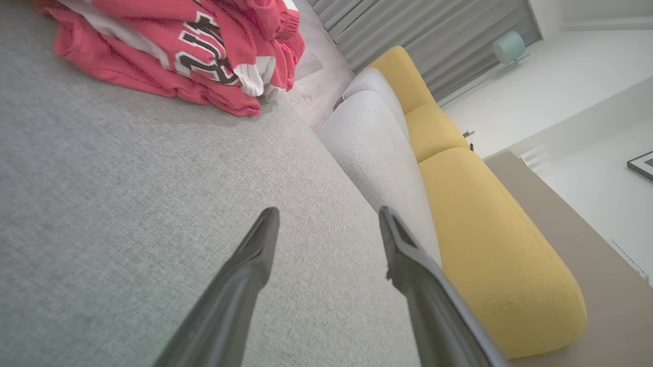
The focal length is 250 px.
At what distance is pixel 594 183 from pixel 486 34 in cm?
246.3

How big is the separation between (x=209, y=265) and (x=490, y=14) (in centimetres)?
397.6

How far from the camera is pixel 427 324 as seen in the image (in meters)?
0.063

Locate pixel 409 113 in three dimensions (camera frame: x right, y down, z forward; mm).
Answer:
(875, -747, 2680)

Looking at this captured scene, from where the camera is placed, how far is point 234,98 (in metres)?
0.213

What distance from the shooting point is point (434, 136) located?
6.047 feet

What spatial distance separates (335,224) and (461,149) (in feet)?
5.037

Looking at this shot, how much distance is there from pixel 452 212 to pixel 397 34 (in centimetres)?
289.4

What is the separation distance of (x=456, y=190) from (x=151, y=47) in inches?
51.17

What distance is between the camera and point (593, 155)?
1.537 metres

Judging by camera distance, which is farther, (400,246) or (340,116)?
(340,116)

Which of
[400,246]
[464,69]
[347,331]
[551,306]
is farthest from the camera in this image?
[464,69]

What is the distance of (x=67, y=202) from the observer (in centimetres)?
11.2

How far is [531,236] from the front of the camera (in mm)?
822

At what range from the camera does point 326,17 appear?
125.59 inches

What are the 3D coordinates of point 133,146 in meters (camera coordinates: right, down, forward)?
(-0.116, -0.022, 0.149)

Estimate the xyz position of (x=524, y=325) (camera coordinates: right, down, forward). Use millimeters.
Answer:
(587, 421, 696)

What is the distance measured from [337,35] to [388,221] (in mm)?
3726

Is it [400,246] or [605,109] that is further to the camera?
[605,109]

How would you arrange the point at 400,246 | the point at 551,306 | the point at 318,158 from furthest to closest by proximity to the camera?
1. the point at 551,306
2. the point at 318,158
3. the point at 400,246

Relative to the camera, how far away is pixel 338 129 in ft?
2.910

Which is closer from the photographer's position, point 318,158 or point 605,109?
point 318,158

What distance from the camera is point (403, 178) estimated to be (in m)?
0.840
